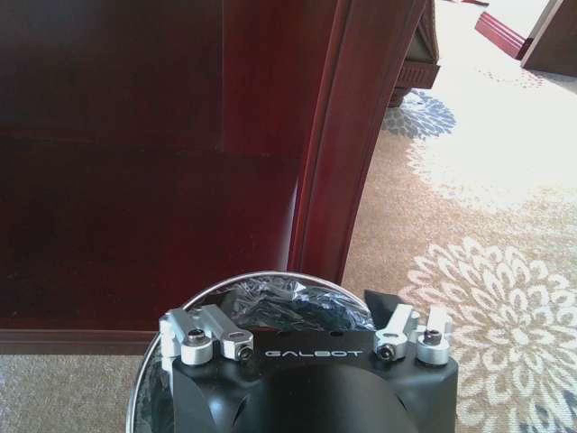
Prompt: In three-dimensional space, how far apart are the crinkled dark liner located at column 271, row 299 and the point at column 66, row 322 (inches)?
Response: 12.7in.

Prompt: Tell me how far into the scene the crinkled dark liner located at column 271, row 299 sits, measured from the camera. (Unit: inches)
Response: 14.0in.

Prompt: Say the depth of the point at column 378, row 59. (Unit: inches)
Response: 11.7in.

